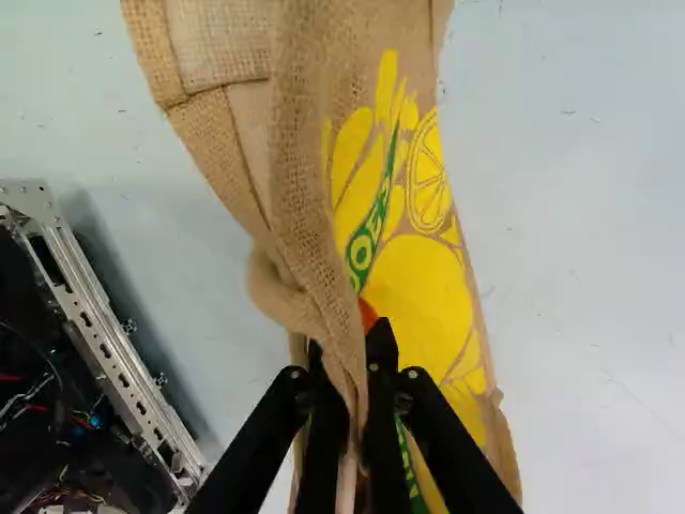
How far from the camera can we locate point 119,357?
361 mm

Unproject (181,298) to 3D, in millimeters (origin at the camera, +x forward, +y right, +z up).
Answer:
(410, -274, -50)

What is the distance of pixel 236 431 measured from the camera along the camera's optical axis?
0.48 meters

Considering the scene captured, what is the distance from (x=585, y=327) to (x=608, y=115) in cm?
28.6

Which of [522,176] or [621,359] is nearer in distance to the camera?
[522,176]

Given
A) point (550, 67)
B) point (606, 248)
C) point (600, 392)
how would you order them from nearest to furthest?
1. point (550, 67)
2. point (606, 248)
3. point (600, 392)

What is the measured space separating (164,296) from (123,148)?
8.75 inches

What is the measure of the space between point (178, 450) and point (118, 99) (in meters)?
0.53

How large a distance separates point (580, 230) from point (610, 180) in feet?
0.23

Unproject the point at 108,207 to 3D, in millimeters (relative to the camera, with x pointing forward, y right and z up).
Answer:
(377, -364, 90)

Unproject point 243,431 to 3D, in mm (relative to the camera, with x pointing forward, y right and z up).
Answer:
(100, -42, -64)

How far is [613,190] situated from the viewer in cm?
32.1

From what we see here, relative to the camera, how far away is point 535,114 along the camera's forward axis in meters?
0.30

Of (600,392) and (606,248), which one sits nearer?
(606,248)

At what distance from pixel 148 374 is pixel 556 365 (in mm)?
631

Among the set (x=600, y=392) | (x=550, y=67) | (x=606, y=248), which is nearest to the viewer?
(x=550, y=67)

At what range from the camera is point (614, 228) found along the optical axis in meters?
0.33

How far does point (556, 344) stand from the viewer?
1.261 ft

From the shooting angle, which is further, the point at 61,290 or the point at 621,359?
the point at 621,359

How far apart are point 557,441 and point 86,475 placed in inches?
28.87

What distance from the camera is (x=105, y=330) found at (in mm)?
350

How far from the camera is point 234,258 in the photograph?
1.265ft

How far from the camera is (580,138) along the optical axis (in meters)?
0.31
